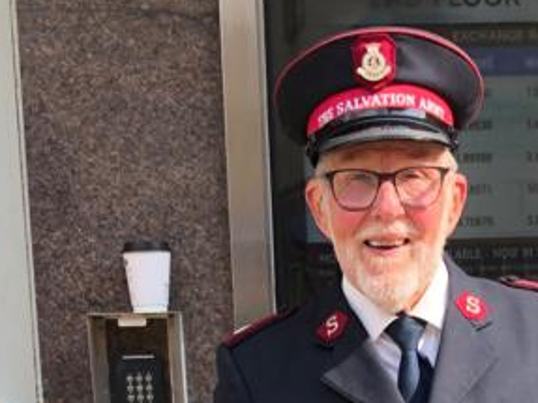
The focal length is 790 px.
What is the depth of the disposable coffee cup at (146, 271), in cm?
228.9
